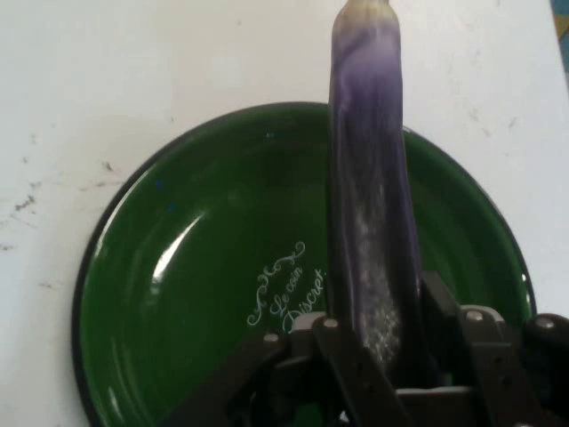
[request] What's the depth of the eggplant in this frame? [centimeters]
(Use "can't see it" if it's out of view.)
[reply] 18.5 cm
[request] What is the true 3D distance from point (x=478, y=326) to the green plate at (x=196, y=258)? [centimeters]
(Use "can't see it" if it's out of view.)
[reply] 19.0 cm
[request] Estimate, in the real 3D scene, the distance from point (x=405, y=72) to point (x=149, y=172). [centimeters]
[reply] 18.0 cm
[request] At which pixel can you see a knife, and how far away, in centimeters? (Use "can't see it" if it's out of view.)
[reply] can't see it
